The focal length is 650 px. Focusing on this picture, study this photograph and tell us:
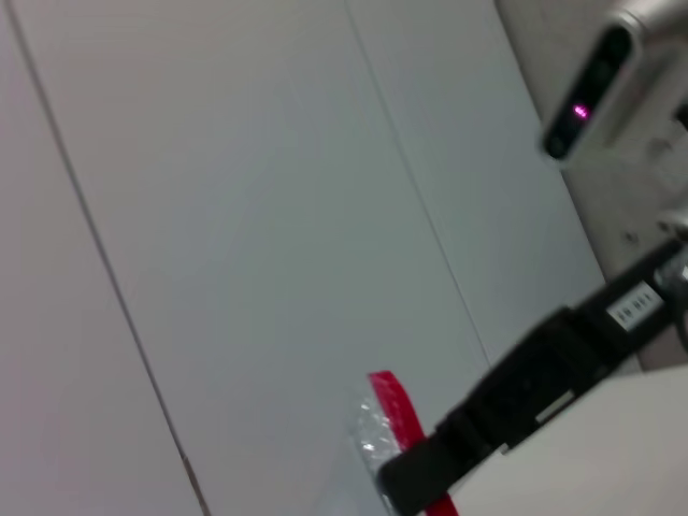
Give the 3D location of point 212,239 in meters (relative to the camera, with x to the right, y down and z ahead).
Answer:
(-0.090, -0.016, 0.475)

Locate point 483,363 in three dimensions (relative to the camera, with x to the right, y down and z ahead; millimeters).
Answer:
(147, 104, 662)

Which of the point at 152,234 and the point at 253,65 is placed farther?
the point at 253,65

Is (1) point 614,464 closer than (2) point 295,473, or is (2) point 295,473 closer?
(2) point 295,473

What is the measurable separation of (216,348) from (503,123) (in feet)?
1.670

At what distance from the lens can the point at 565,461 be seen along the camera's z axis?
24.64 inches

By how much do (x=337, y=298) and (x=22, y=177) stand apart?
25.5 centimetres

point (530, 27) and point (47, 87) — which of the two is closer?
point (47, 87)

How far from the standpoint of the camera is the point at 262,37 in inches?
21.86

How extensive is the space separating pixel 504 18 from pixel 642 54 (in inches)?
23.17

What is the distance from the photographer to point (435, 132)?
70.2 cm

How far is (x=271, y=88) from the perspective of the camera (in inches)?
21.68

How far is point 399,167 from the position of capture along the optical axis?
25.47 inches

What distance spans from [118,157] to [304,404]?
222 mm

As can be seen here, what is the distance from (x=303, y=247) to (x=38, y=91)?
0.221 m

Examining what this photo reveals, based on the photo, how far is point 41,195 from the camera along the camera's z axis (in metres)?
0.399

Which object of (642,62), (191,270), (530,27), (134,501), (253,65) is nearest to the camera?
(642,62)

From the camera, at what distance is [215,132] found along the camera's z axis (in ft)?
1.641

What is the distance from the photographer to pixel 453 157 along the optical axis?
2.342 feet

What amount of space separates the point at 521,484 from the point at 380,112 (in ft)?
1.239

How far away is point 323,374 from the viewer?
1.685ft

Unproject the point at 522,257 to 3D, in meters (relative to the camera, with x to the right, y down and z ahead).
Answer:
(0.216, -0.004, 0.762)

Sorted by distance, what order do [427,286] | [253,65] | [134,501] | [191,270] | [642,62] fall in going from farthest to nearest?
[427,286]
[253,65]
[191,270]
[134,501]
[642,62]
